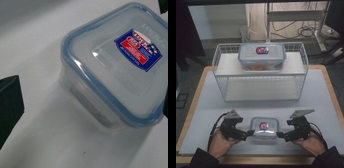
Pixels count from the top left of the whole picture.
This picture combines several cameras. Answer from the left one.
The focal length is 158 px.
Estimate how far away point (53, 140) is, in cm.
13.1
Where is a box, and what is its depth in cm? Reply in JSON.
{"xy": [127, 67], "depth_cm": 12.1}
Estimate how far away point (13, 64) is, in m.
0.155
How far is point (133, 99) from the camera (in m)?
0.110
